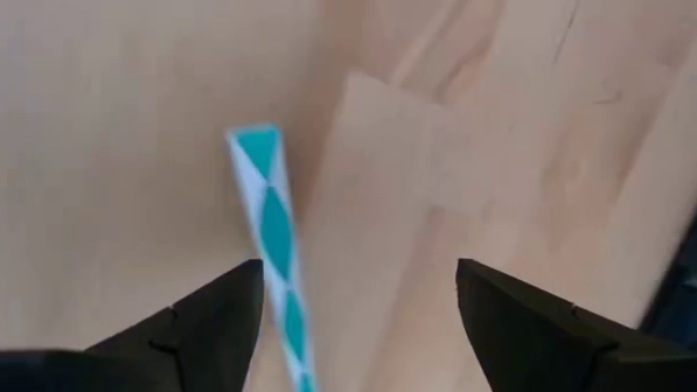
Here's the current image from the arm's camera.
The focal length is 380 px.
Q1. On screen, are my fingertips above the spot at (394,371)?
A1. Yes.

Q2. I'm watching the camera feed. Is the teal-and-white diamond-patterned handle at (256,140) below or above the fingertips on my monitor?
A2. In the camera image, the teal-and-white diamond-patterned handle at (256,140) is above the fingertips.

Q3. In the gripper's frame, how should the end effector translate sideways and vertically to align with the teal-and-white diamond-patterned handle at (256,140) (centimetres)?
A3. Go 3.2 centimetres left and 3.7 centimetres up.

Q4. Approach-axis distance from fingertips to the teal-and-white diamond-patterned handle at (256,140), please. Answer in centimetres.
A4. Something like 1.9 centimetres.

